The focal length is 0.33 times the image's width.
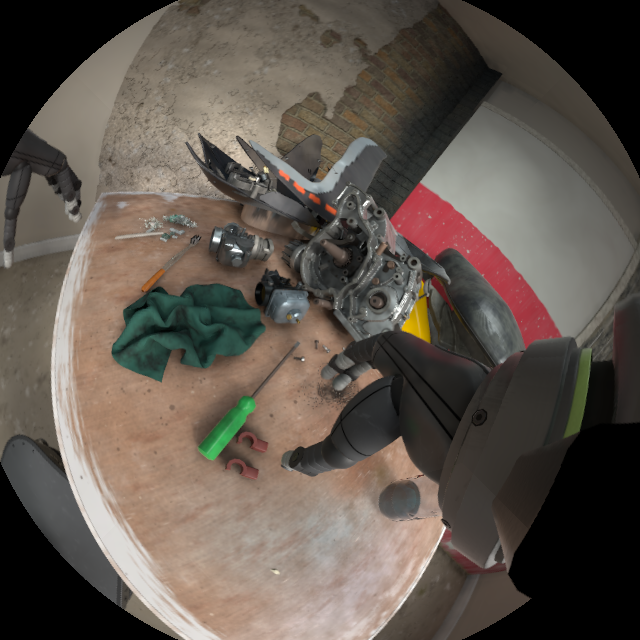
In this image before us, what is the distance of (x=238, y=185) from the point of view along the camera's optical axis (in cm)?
34.5

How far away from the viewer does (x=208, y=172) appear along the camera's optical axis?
11.34 inches

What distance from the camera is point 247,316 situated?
28.4cm

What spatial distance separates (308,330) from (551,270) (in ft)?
4.464

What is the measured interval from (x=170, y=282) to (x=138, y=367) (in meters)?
0.142

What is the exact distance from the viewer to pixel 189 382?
0.188 m

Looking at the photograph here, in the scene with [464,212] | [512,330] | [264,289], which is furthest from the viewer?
[464,212]

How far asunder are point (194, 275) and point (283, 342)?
178mm

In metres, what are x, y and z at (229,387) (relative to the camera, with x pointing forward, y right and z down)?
(0.212, -0.101, 0.075)

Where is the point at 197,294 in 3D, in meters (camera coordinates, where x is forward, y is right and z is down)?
(0.255, -0.169, -0.035)

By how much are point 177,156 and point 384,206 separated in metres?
1.294

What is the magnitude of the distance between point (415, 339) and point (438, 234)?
4.297ft

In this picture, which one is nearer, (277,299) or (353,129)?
(277,299)

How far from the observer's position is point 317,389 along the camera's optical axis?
276 mm

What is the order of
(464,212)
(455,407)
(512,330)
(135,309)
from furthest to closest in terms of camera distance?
1. (464,212)
2. (512,330)
3. (135,309)
4. (455,407)

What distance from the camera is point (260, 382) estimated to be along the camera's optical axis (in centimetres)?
23.8

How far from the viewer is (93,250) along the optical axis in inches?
7.30

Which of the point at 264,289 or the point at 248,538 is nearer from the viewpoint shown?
the point at 248,538

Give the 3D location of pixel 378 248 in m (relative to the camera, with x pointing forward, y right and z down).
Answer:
(0.338, 0.100, -0.123)

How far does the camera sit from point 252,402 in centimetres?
19.9

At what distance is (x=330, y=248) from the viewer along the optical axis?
0.339 metres

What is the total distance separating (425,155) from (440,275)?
100.7 cm
